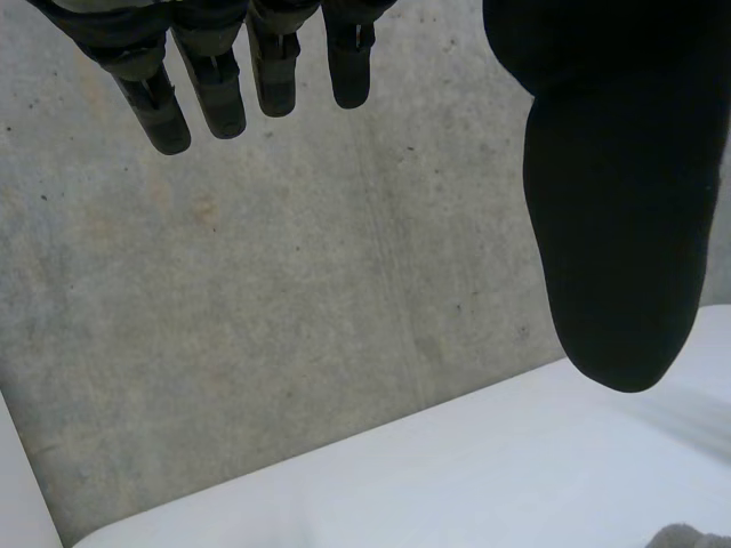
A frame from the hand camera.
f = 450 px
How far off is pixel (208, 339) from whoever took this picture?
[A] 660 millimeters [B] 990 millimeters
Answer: A
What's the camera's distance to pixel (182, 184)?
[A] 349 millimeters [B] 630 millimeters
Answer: B
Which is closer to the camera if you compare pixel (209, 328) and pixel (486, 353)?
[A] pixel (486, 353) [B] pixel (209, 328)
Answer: B
